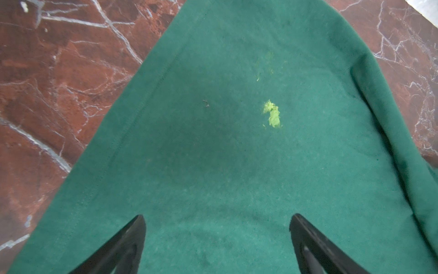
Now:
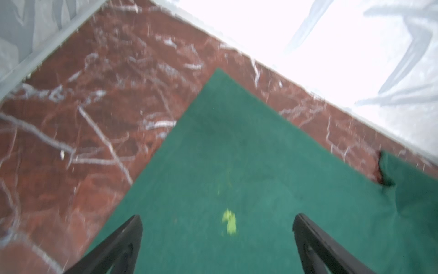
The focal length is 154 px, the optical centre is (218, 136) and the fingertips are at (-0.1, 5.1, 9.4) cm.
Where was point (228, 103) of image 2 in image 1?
out of view
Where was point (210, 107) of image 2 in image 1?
out of view
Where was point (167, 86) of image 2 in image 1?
out of view
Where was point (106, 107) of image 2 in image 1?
out of view
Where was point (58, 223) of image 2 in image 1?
[39, 99]
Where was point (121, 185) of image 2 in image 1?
[121, 57]
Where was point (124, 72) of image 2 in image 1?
out of view
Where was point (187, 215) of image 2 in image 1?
[221, 101]
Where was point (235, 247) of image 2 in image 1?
[278, 142]
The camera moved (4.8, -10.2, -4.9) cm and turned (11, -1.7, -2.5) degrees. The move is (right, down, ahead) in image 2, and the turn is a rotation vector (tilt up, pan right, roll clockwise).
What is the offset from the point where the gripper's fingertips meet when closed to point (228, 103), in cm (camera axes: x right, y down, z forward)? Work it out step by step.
Same point in image 1: out of view, so can't triangulate
Depth by eye ≈ 27.4 cm
Right of the camera ≈ 1.8 cm
Down from the camera ≈ -5.5 cm
Offset = (right, down, depth) - fingertips = (1.8, -5.5, 27.4) - (-0.1, 5.1, 9.4) = (1.9, -10.6, 18.0) cm
Would closing now pinch that exact spot? no
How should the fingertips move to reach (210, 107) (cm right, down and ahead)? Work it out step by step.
Same point in image 1: out of view, so can't triangulate
Depth by eye ≈ 26.3 cm
Right of the camera ≈ -1.3 cm
Down from the camera ≈ -4.6 cm
Offset = (right, down, depth) - fingertips = (-1.3, -4.6, 26.3) - (-0.1, 5.1, 9.4) = (-1.2, -9.7, 16.9) cm
Would closing now pinch that exact spot? no
